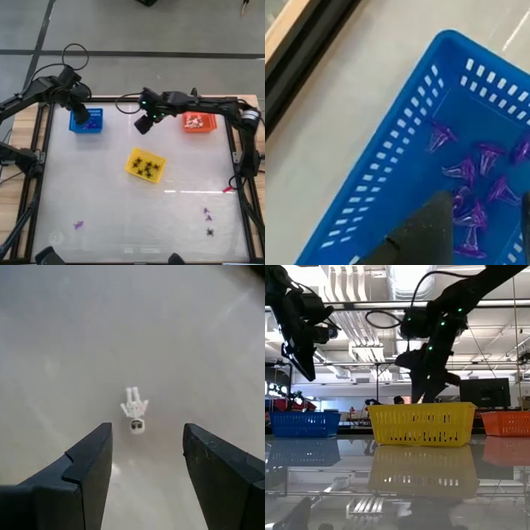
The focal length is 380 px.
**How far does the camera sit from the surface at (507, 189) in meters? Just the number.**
0.235

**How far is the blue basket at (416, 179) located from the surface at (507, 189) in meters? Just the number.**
0.059

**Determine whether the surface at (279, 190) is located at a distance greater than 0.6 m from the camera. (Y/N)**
N.

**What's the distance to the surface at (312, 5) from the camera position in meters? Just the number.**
0.259

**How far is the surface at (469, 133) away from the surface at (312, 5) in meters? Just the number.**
0.133

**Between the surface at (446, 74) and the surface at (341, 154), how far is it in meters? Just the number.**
0.088

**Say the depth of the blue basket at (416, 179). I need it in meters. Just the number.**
0.245

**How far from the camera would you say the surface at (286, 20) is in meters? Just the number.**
0.261

